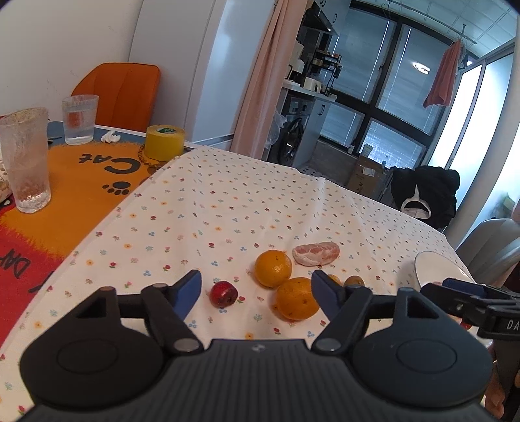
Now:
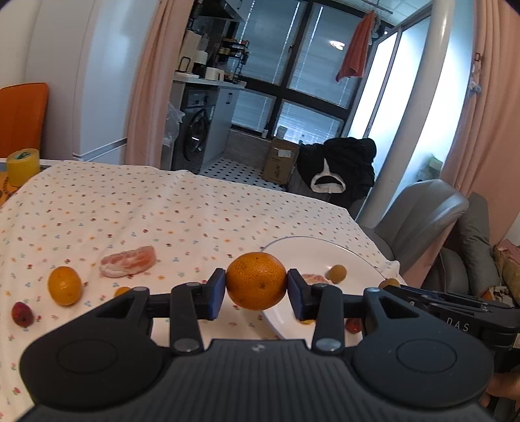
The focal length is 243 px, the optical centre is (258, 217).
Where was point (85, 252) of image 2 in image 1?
[272, 239]
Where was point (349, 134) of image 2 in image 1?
[431, 162]
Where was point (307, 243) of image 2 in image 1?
[436, 258]
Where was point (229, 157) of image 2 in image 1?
[313, 167]
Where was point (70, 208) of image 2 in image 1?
[237, 194]
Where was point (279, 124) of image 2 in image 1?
[366, 142]
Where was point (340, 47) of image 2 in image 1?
[425, 71]
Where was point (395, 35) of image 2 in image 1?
[479, 67]
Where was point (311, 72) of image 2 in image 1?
[399, 94]
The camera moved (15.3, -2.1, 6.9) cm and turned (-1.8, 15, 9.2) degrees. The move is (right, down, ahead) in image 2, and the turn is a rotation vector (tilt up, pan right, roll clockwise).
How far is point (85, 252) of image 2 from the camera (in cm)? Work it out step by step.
In image 1: (272, 239)
Lens distortion: too large to triangulate
Depth ≈ 24.1 cm
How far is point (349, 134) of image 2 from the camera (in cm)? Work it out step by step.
In image 1: (431, 162)
Lens distortion: too large to triangulate
Depth ≈ 232.7 cm
